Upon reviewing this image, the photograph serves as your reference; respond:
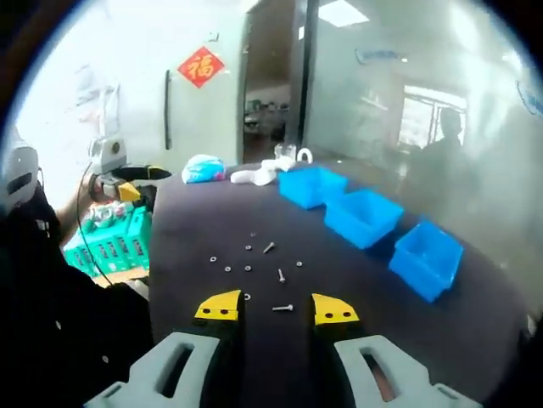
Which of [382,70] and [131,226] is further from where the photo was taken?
[131,226]

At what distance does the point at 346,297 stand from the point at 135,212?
155.8 cm

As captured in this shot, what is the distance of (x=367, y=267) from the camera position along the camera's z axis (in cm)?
26.3

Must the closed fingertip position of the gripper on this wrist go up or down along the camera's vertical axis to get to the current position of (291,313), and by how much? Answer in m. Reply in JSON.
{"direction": "down", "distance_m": 0.069}

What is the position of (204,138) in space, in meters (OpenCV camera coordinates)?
(-0.730, -0.670, 1.497)

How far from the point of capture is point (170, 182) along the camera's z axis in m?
0.53

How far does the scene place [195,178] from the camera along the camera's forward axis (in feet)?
1.71

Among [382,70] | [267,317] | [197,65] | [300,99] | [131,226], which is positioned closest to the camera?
[267,317]

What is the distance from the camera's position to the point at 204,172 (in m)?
0.52

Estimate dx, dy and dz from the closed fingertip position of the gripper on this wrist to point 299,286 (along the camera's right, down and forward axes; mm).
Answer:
(13, 49, 104)

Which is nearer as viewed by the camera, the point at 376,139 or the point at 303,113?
the point at 376,139

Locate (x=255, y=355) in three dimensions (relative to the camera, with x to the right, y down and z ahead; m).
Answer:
(-0.027, 0.152, 0.141)

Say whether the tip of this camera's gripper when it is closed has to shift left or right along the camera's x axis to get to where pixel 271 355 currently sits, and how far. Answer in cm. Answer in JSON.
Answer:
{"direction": "left", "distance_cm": 2.2}

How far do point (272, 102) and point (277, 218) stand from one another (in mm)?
1172

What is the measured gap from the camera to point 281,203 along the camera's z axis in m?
0.44

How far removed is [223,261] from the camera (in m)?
0.26

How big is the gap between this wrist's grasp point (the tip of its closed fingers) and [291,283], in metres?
0.12

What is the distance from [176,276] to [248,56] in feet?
6.03

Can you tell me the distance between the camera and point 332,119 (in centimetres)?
70.5

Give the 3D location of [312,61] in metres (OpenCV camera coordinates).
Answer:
(0.155, -0.735, 0.659)

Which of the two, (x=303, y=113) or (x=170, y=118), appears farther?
(x=170, y=118)

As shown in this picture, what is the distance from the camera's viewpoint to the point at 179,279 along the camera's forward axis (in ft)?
0.71

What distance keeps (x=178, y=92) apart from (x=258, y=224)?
5.277ft

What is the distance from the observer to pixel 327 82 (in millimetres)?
645

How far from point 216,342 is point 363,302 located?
8.56 inches

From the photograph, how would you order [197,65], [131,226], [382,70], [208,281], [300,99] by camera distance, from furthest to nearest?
1. [197,65]
2. [131,226]
3. [300,99]
4. [382,70]
5. [208,281]

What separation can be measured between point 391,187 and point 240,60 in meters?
1.66
